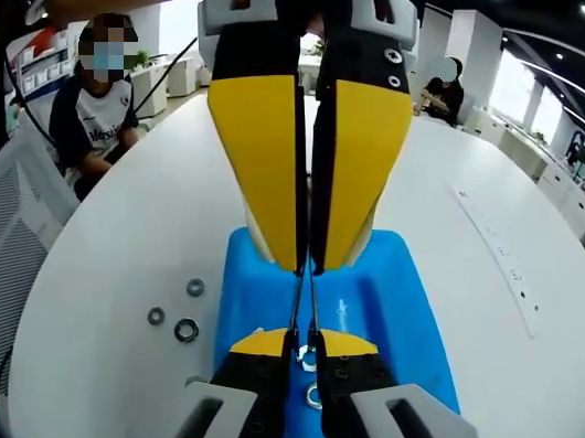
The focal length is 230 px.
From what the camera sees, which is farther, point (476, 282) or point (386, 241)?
point (476, 282)

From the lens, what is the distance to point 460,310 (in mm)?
166

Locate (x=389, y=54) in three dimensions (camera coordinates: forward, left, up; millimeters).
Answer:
(49, -26, 46)

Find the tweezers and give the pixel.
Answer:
(298,296)

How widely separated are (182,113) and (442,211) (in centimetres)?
59.6

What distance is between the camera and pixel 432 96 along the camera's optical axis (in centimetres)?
164.8

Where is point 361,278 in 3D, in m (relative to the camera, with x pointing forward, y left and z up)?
(0.185, -0.057, -0.050)

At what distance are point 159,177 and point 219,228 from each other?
0.480 ft

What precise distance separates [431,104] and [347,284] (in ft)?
7.704

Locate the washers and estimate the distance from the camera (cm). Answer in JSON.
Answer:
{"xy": [185, 330], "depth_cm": 14.5}

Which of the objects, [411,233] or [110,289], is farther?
[411,233]

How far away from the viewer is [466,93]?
1.544 meters

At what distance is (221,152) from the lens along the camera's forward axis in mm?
342

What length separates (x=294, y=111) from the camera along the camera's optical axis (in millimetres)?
49

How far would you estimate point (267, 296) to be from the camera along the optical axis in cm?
17.2

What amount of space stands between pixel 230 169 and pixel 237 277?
0.197m

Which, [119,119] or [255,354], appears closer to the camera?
[255,354]

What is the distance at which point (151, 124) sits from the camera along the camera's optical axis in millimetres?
894

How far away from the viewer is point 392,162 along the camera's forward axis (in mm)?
52
